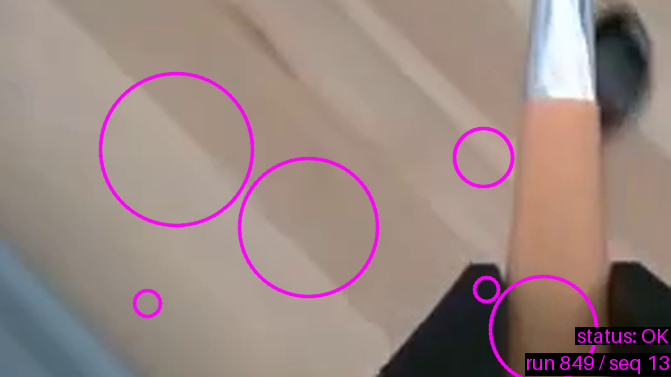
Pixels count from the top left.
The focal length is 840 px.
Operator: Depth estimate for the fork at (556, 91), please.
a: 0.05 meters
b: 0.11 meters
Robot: b
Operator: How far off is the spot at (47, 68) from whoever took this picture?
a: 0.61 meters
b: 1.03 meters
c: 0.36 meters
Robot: c
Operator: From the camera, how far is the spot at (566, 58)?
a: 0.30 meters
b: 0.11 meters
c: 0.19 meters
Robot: b
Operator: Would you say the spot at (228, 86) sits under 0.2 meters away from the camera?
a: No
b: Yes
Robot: a
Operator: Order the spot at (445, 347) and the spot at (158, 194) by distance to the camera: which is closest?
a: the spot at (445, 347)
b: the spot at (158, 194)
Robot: a
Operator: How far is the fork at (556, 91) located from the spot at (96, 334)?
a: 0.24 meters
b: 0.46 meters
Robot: a
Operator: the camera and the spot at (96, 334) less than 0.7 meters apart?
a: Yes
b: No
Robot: a
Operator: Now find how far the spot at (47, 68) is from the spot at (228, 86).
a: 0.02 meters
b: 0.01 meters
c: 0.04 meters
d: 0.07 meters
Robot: d
